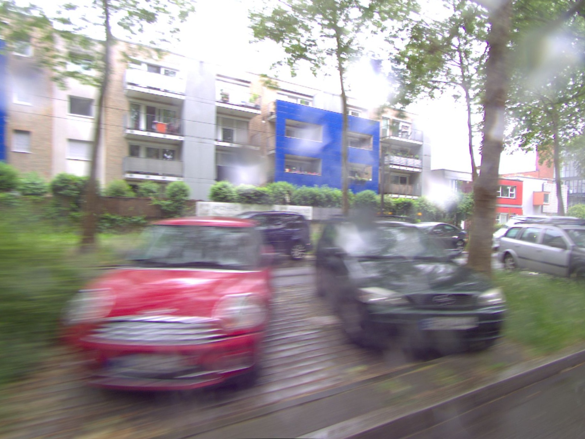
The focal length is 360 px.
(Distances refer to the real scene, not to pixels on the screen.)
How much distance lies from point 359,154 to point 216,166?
14164 mm

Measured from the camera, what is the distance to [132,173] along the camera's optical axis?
23325 mm

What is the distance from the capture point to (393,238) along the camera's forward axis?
20.3ft

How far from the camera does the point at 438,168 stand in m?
45.4

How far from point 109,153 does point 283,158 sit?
44.8ft

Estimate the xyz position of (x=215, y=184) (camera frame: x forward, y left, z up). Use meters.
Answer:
(23.23, 4.99, 2.15)

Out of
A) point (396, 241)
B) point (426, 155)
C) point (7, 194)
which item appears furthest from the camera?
point (426, 155)

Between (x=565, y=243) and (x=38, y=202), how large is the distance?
2135cm

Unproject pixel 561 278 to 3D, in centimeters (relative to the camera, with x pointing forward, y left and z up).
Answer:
(696, -509, -107)

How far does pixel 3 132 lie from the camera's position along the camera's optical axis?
1961cm

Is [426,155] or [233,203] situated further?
[426,155]

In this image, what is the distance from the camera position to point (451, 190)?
4050cm

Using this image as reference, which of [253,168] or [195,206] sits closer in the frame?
[195,206]

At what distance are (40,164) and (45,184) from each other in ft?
14.7

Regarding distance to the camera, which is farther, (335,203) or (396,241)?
(335,203)

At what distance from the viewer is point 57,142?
75.9ft

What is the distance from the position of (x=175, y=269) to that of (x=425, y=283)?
8.36 ft

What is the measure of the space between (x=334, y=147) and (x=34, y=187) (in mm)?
22493

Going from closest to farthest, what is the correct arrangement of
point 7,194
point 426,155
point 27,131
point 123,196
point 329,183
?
point 7,194, point 123,196, point 27,131, point 329,183, point 426,155

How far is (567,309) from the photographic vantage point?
4.81 meters

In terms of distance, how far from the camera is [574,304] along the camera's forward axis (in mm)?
5420

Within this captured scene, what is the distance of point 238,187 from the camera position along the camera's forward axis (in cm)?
2410

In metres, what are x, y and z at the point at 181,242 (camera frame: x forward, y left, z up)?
(4.70, 1.46, -0.29)
